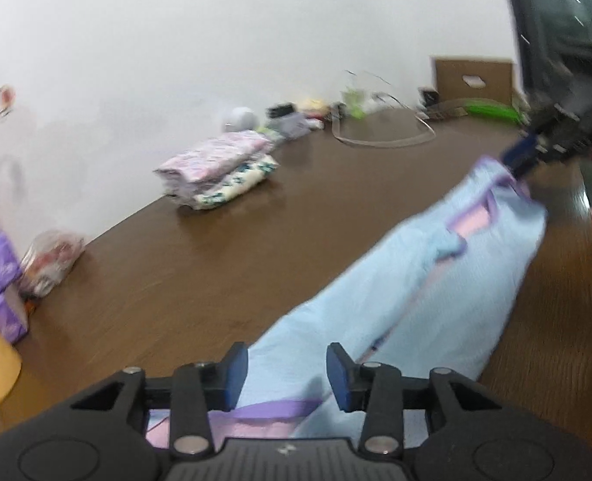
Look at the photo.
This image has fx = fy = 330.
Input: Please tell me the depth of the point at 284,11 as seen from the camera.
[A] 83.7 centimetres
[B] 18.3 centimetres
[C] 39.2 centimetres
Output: [A]
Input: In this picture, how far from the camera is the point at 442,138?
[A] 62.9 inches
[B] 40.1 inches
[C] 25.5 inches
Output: [C]
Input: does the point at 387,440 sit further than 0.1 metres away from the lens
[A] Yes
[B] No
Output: [B]
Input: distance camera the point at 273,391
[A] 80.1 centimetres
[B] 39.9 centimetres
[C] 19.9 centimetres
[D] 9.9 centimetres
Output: [C]
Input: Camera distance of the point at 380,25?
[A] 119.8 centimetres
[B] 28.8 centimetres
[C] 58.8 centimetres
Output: [A]
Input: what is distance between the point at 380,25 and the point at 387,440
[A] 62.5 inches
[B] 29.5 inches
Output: [A]
